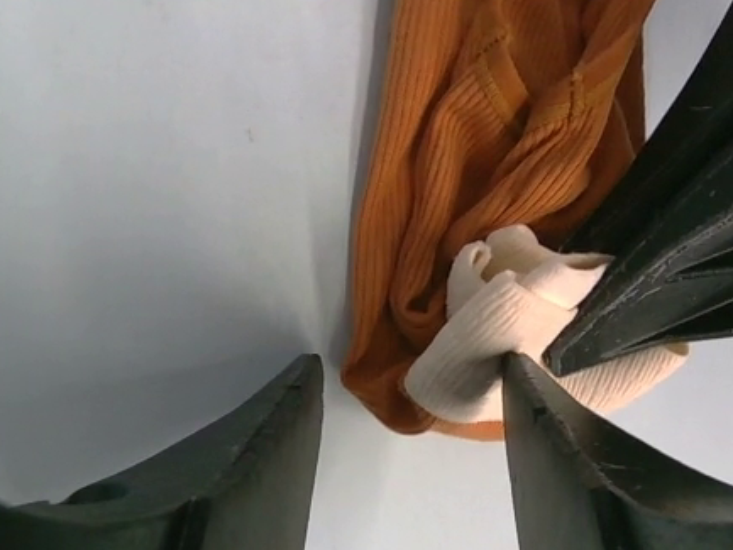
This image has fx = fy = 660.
Operator: Is the spot at pixel [288, 410] farther from the camera than the spot at pixel [645, 427], or is it the other way around?
Robot: The spot at pixel [645, 427].
Operator: depth of the spot at pixel [657, 352]
No need to be exact. Write numbers in words.
Robot: One hundred sixty-eight millimetres.
Operator: depth of the spot at pixel [468, 205]
No need to be exact. Write numbers in words.
Robot: One hundred sixty-one millimetres.
Operator: Give me the range from the camera to the spot at pixel [610, 29]. No need to be exact. Write numbers in words.
Robot: One hundred fifty-seven millimetres.
